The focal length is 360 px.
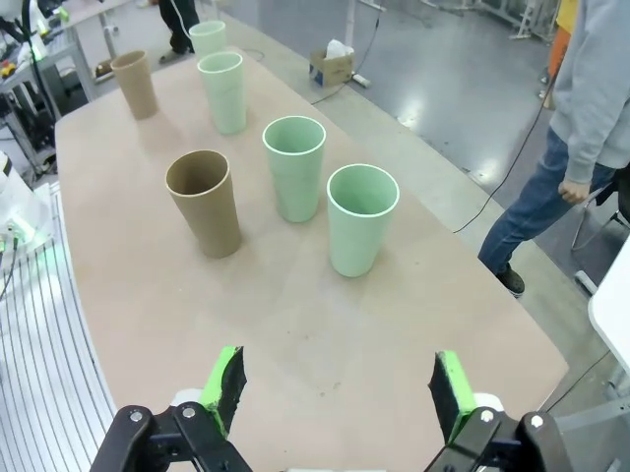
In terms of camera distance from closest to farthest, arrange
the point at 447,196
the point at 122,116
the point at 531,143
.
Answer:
the point at 122,116 < the point at 447,196 < the point at 531,143

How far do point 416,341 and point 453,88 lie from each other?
2.570 metres

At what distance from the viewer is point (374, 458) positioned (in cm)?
38.7

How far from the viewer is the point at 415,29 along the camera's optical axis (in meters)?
3.099

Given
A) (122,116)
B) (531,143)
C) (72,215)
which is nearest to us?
(72,215)

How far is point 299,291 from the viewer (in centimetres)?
51.9

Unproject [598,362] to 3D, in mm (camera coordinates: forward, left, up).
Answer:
(1260, -1377, -557)

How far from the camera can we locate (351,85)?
7.875ft

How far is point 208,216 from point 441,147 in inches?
75.75

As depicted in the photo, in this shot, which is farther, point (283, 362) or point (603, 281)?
point (603, 281)

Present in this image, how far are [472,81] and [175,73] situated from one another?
2.533m

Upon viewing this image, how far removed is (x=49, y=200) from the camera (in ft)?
2.605

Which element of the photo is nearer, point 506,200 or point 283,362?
point 283,362

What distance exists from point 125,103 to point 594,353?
2.141 meters

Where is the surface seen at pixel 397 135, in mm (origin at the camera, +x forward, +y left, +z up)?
(2081, -511, 701)

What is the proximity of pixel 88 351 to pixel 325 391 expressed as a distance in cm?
49.5

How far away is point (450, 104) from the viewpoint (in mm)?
2299

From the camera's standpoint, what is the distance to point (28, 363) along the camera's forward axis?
0.560 meters

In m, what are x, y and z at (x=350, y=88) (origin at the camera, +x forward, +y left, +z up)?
(2.362, -0.259, 1.145)

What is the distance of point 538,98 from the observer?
2.477 m

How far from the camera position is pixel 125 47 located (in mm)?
2875

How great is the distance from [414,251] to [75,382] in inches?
27.12

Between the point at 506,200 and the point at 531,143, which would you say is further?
the point at 531,143
